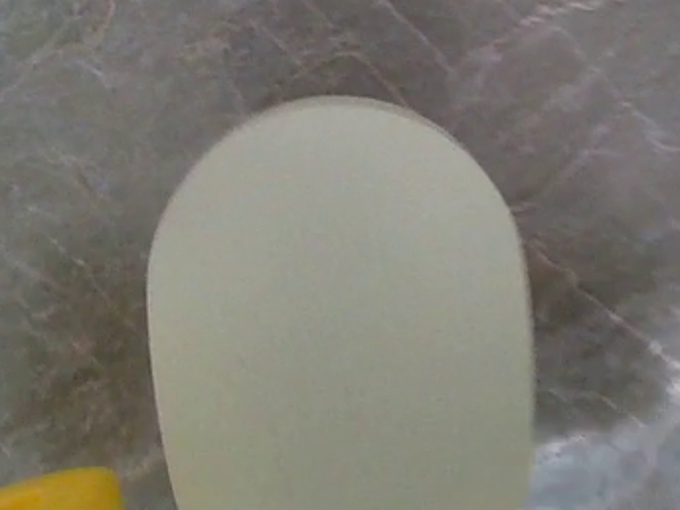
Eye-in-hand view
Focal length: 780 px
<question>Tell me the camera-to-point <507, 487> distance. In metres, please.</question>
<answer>0.088 metres.</answer>
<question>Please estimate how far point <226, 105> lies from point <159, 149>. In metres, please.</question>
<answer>0.010 metres.</answer>
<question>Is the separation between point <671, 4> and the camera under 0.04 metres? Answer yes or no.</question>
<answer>No.</answer>
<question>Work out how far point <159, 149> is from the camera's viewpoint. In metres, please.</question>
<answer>0.101 metres.</answer>
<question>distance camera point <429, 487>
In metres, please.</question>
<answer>0.087 metres.</answer>
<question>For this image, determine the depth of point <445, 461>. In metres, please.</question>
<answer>0.087 metres.</answer>
